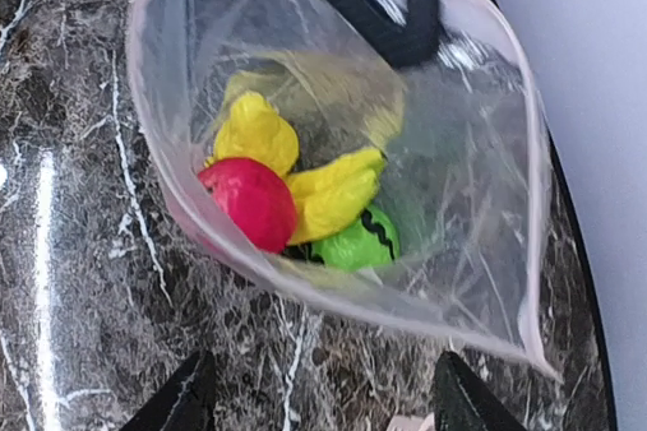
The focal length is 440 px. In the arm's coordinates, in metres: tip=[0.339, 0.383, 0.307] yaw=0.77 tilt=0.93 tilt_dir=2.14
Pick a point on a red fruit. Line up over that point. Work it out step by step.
Red fruit: pixel (243, 186)
Spot straight below the gripper: (241, 355)
Gap right in the image ≈ -0.012 m
Gap up in the image ≈ 0.109 m
Image right, in the arm's axes = (cos(yaw), sin(yaw)) = (cos(0.77), sin(0.77)) = (0.718, 0.696)
Image up, in the arm's axes = (-sin(yaw), cos(yaw)) = (-0.696, 0.718)
Move = gap right × image right + gap up × image up = -0.012 × (0.718, 0.696) + 0.109 × (-0.696, 0.718) = (-0.084, 0.070) m
Target = tip + move = (0.339, 0.383) + (-0.084, 0.070) = (0.255, 0.453) m
Length of the move = √((-0.084)² + 0.070²) = 0.109 m
Lined up before the move (within 0.02 m)? 0.109 ≥ 0.02, so no
